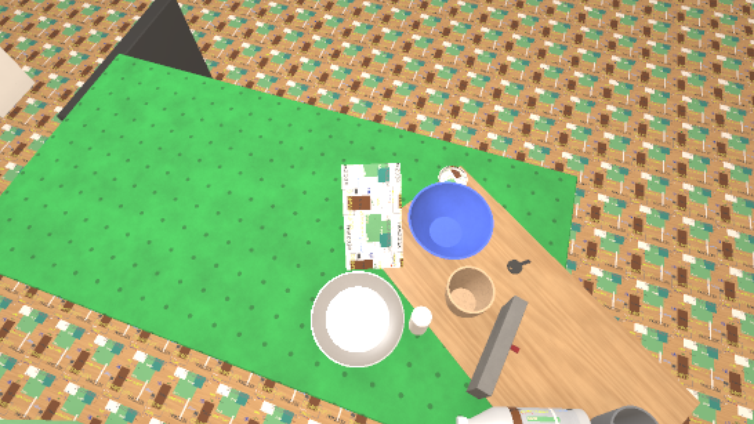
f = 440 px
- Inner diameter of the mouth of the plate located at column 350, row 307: 15.6 cm
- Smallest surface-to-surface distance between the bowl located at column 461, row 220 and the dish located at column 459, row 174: 3.4 cm
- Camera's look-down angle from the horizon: 65 deg
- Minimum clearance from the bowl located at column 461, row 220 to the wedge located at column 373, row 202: 1.1 cm
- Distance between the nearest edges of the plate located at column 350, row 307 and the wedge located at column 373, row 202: 1.6 cm
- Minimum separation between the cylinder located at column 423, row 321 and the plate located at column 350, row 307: 0.8 cm
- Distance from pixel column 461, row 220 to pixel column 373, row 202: 18.2 cm
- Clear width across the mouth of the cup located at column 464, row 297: 7.0 cm
